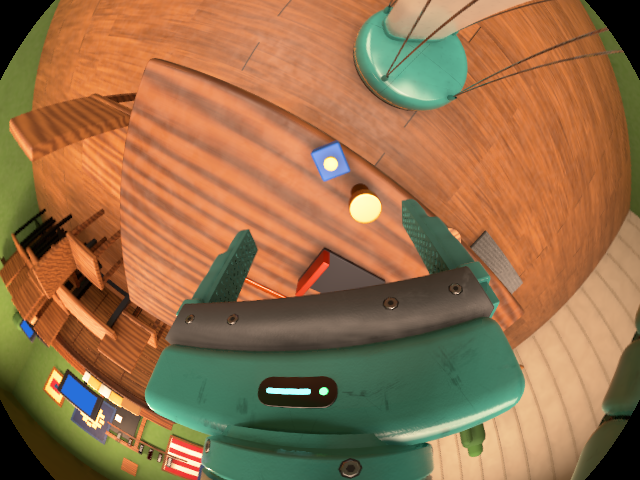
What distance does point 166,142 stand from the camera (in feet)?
1.117

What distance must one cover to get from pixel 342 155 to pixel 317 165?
44mm

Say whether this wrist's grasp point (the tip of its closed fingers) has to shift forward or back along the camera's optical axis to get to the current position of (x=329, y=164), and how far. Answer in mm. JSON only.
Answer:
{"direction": "forward", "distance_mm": 169}

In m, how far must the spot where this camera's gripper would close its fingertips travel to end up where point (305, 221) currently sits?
0.284

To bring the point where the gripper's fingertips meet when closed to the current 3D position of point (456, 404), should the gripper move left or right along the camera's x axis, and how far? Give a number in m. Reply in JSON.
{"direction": "right", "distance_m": 0.024}

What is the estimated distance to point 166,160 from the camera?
36.2 centimetres

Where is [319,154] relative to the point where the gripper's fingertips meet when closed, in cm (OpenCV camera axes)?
(-0.4, -12.7, 17.4)

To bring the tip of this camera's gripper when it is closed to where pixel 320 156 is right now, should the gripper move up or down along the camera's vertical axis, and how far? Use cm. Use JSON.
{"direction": "up", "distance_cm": 12.4}

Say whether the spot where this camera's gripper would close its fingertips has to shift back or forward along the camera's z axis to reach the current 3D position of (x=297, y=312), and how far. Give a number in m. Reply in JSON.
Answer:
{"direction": "back", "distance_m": 0.090}

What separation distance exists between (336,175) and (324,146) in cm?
5.2

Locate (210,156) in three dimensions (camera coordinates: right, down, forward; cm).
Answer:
(-21.4, -16.3, 36.2)

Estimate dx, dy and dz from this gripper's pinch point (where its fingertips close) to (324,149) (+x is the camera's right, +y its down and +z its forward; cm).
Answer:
(0.4, -13.4, 16.9)

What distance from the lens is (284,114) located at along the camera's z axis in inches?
12.76

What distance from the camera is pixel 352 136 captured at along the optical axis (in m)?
1.010

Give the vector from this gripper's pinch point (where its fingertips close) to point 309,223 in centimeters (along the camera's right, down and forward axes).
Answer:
(-2.5, -2.4, 28.3)

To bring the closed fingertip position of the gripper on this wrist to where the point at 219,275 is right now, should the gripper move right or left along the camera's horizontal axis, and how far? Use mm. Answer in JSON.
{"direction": "left", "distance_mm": 60}

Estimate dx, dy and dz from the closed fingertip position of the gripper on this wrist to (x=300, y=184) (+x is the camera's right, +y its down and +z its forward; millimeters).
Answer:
(-40, -93, 239)

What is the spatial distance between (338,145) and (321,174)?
56mm

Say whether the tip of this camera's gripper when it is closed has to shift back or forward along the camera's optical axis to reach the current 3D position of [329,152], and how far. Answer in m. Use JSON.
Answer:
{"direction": "forward", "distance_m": 0.171}

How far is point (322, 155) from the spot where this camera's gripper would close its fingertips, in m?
0.215
